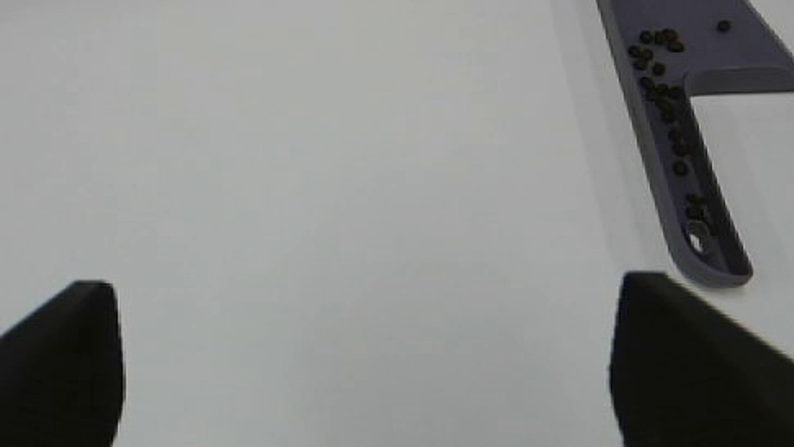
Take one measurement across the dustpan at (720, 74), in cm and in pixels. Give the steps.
Real size ≈ 10.8 cm
Edges: (625, 102), (792, 54)
Apparent size = √((792 - 625)² + (102 - 54)²) = 174 px
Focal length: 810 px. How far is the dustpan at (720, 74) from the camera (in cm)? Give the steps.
Distance = focal length · real size / apparent size = 810 · 10.8 / 174 = 50.3 cm
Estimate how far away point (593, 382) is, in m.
0.37
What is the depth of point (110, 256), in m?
0.43
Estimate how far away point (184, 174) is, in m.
0.46
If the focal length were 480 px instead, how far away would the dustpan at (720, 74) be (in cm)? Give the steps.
Distance = focal length · real size / apparent size = 480 · 10.8 / 174 = 29.8 cm
